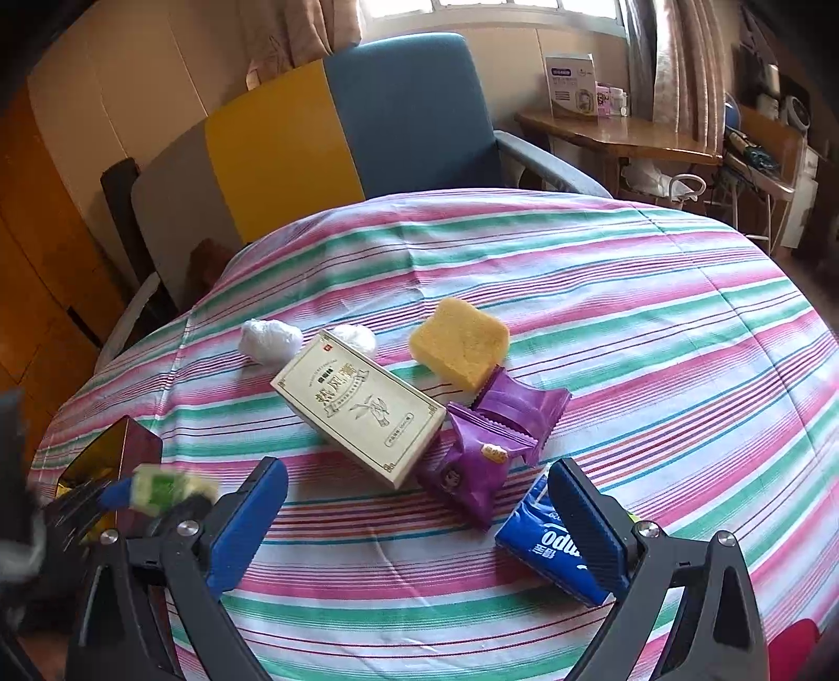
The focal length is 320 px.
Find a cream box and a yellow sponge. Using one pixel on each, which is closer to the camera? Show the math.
Cream box: pixel (362, 406), depth ~ 17.8 cm
Yellow sponge: pixel (459, 343), depth ~ 22.3 cm
Depths: 17.8 < 22.3
Closer: cream box
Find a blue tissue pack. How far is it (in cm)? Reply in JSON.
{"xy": [546, 545], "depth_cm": 13.5}
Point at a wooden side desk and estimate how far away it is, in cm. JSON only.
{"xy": [619, 136], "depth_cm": 53.5}
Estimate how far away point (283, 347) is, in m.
0.280
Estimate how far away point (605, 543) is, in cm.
6.5
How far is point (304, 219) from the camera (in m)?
0.388
